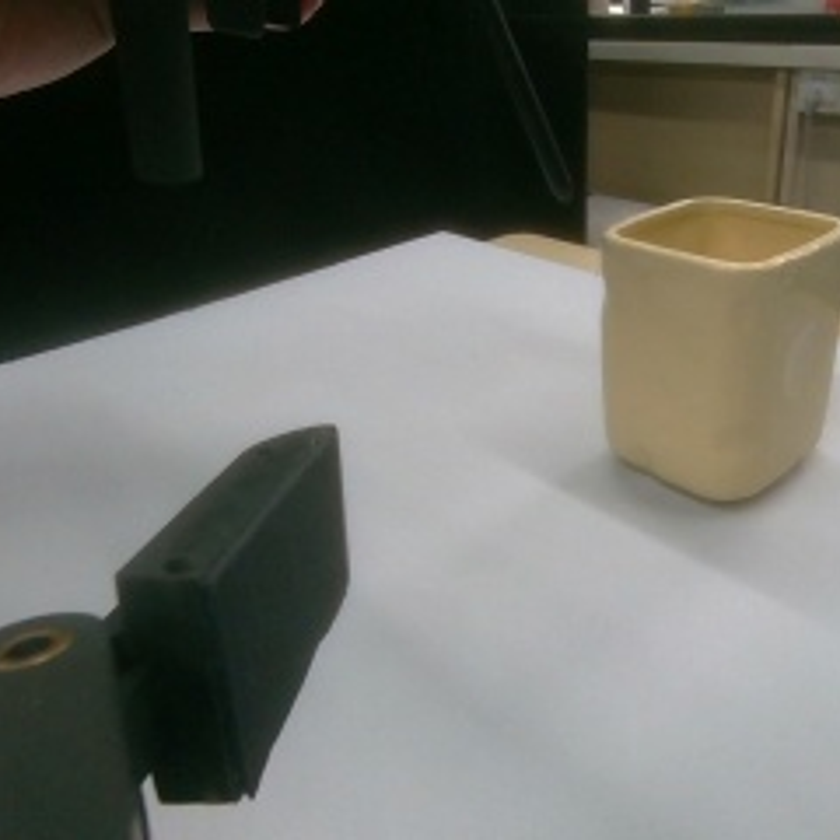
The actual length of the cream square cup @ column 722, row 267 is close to 13.8 cm.
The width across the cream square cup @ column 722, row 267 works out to 9.6 cm.
